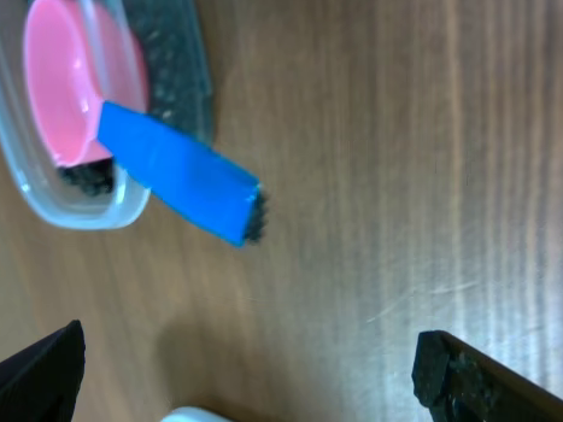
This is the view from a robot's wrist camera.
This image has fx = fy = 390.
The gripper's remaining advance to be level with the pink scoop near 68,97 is 0.136 meters.
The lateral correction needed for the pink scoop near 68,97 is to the left.
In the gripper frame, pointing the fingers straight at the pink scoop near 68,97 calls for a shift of 0.099 meters to the left and 0.038 meters up.
